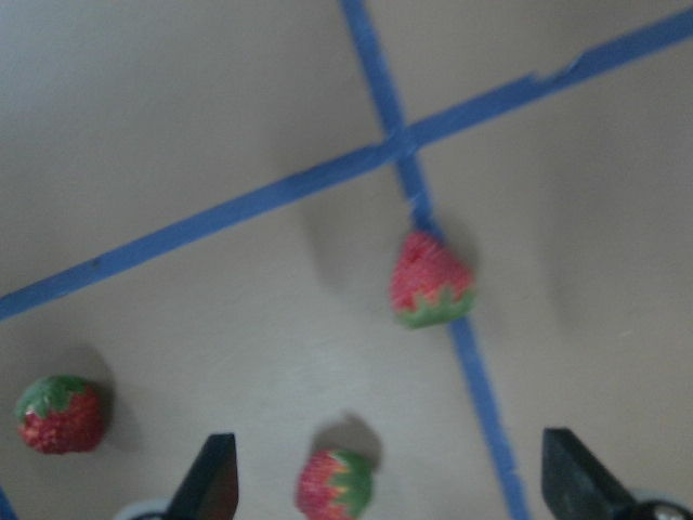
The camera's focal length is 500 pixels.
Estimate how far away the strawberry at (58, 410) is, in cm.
21.7
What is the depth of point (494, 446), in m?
0.22
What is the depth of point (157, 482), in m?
0.23
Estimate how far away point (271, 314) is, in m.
0.21
